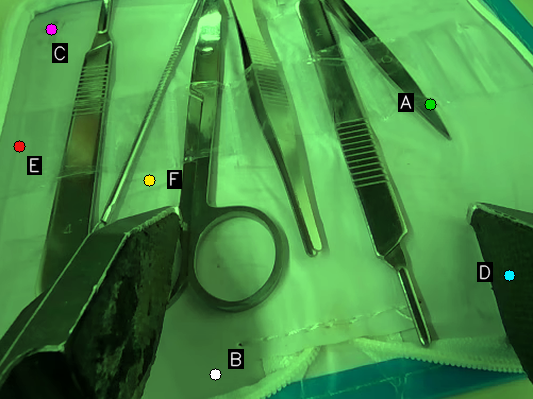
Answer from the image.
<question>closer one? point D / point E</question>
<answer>Point D</answer>
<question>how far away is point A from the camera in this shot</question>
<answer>11.9 cm</answer>
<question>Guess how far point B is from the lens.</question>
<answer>8.7 cm</answer>
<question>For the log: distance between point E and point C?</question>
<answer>6.1 cm</answer>
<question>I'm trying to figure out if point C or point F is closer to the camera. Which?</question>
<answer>Point F</answer>
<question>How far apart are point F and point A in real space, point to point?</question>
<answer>8.3 cm</answer>
